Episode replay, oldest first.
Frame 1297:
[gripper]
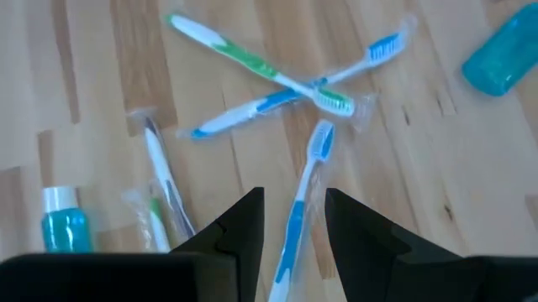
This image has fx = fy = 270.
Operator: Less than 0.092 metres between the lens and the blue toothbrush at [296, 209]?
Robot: Nope.
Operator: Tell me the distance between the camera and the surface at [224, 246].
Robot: I'd estimate 0.061 metres.
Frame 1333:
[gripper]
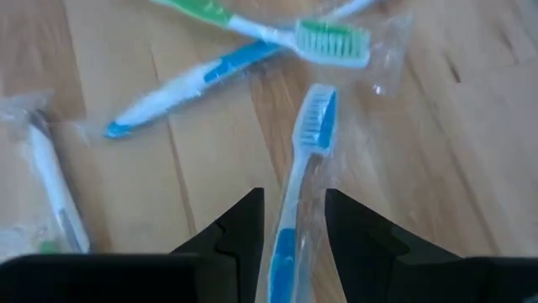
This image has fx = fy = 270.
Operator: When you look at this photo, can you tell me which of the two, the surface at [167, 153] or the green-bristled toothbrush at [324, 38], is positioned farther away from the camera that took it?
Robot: The surface at [167, 153] is the farther one.
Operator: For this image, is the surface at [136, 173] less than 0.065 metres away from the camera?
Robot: Nope.
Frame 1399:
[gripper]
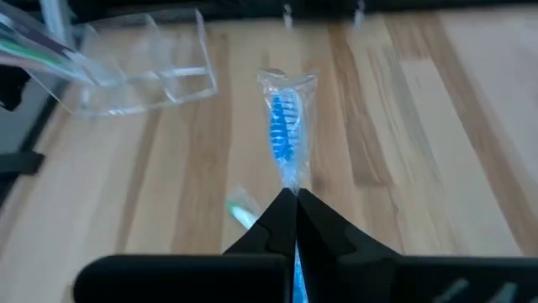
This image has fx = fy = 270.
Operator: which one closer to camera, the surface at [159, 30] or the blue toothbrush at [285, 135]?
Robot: The blue toothbrush at [285, 135] is nearer the lens.
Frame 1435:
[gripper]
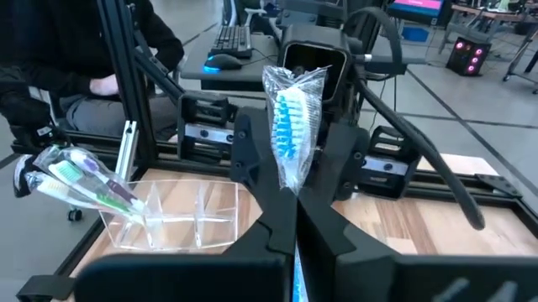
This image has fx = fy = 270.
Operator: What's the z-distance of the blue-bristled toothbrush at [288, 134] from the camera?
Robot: I'd estimate 0.109 metres.
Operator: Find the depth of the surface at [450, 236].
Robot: Close to 0.459 metres.
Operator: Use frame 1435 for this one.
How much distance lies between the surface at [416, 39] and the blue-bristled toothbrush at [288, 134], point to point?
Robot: Approximately 5.984 metres.
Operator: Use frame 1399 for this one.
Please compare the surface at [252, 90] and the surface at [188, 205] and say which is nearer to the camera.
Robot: The surface at [188, 205] sits closer.
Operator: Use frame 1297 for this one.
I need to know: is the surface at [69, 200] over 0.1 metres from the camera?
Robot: Yep.
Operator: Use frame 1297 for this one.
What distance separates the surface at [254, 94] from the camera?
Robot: Maybe 0.226 metres.
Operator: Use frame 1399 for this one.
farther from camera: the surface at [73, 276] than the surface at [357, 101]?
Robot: Nope.
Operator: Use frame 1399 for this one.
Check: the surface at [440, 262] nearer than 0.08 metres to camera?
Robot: Yep.
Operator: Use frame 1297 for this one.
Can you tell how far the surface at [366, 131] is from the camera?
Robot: Depth: 0.211 metres.
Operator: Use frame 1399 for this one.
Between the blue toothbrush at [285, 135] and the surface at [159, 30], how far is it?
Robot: 0.411 metres or so.
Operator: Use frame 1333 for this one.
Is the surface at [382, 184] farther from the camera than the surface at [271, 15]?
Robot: Nope.
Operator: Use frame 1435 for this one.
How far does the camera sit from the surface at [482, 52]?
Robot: I'd estimate 3.935 metres.
